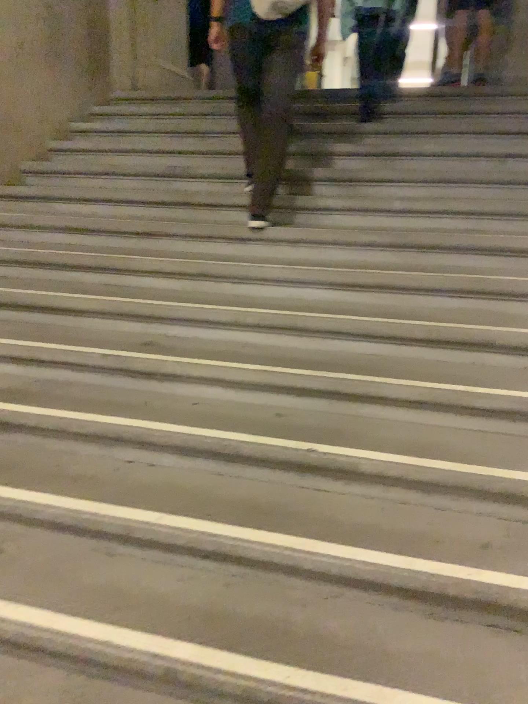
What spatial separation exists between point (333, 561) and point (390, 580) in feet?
0.54

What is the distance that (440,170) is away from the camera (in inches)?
137

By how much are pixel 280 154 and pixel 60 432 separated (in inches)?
73.2

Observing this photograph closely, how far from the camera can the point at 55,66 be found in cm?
423

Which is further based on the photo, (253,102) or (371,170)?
(371,170)

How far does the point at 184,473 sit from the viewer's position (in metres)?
2.04

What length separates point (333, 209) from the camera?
3291 mm

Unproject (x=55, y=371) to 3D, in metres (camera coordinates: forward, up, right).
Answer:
(2.51, -0.12, -0.90)

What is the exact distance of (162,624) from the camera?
1578mm

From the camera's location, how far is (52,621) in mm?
1567

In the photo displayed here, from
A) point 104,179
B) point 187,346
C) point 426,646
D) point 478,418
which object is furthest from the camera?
point 104,179

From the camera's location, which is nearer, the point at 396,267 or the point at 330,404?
the point at 330,404

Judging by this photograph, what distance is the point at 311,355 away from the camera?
2.41 m

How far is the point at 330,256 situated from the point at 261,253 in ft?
1.16

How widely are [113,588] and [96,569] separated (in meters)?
0.11

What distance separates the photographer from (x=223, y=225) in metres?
3.30

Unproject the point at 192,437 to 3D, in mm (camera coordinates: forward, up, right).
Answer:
(2102, -335, -254)

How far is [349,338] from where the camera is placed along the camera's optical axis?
246 cm

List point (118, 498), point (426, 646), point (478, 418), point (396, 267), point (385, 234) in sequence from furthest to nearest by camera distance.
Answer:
point (385, 234)
point (396, 267)
point (478, 418)
point (118, 498)
point (426, 646)

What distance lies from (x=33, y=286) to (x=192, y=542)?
1862 millimetres

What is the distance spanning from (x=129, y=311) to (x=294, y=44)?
156cm

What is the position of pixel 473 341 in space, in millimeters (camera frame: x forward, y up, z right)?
(2357, 13, 849)
